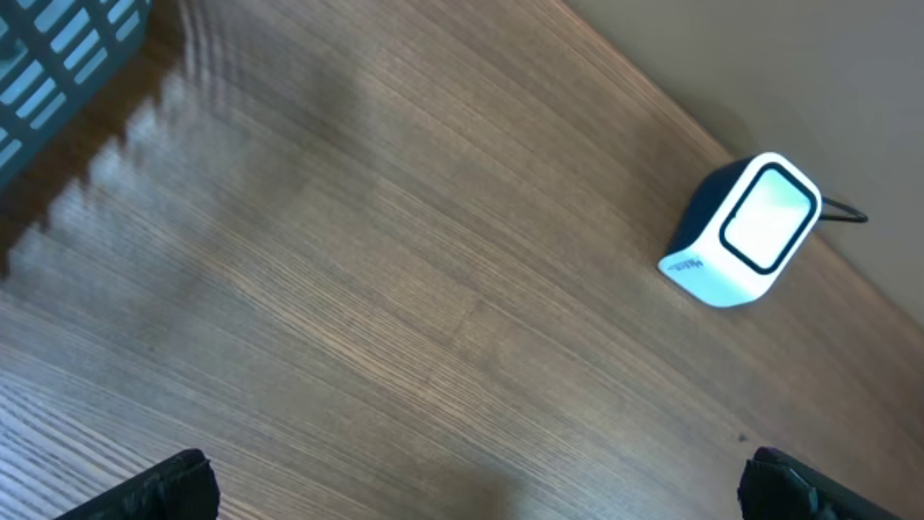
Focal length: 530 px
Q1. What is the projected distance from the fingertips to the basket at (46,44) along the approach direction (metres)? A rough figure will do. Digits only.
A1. 0.22

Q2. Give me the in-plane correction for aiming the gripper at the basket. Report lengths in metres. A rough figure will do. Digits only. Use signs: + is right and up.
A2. [-0.22, 0.07]

